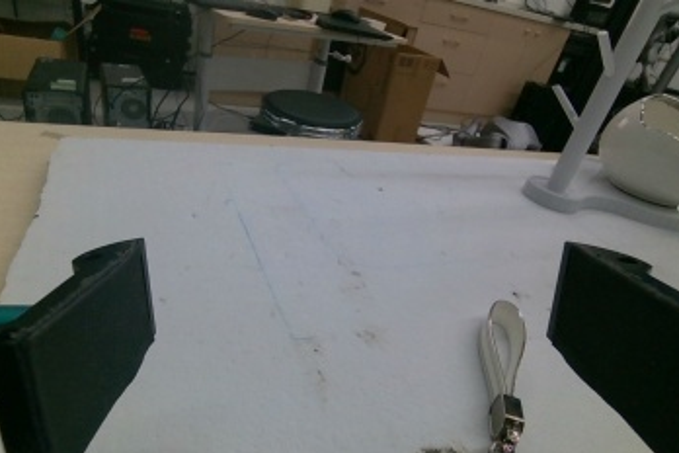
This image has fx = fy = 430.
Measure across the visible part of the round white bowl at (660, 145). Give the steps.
Physical size ≈ 12.4 cm
Edge pixels: (660, 96), (660, 204)
Size in the image = 204 - 96 = 108 px
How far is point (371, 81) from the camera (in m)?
2.414
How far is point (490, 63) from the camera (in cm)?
292.3
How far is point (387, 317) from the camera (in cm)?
25.0
